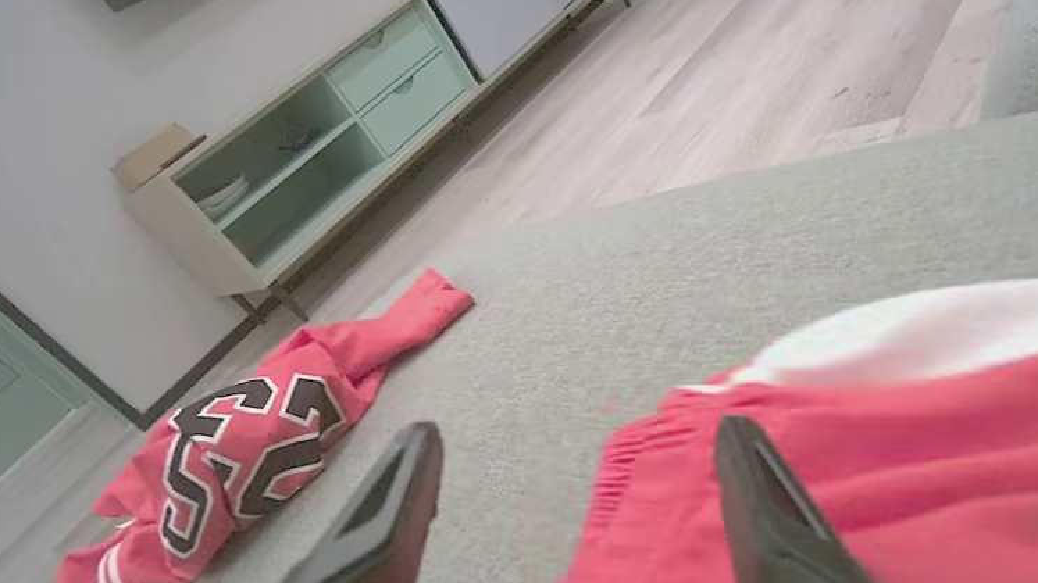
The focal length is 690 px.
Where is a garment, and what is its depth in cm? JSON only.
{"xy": [231, 454], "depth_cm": 31.3}
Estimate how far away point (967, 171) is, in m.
0.254
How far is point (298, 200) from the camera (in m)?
2.017
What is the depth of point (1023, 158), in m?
0.241
